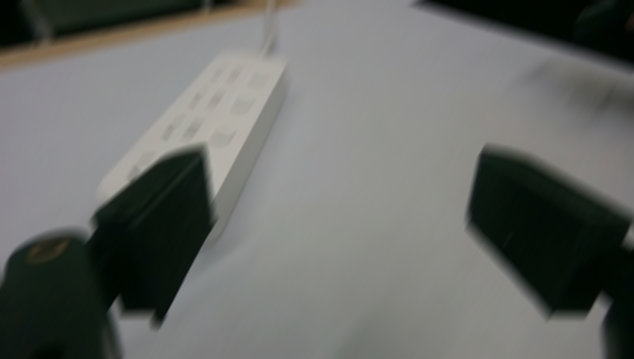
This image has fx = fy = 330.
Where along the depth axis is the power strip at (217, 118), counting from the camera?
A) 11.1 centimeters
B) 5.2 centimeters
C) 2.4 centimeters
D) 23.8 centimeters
D)
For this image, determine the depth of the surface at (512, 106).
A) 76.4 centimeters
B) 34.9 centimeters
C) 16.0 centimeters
B)
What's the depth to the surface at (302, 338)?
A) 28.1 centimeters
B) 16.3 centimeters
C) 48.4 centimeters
B)
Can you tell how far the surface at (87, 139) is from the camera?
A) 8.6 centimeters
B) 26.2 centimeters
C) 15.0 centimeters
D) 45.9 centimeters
B)
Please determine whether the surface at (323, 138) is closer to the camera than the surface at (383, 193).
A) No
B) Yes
A)
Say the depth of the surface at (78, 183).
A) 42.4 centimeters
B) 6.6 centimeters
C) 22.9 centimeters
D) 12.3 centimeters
C)
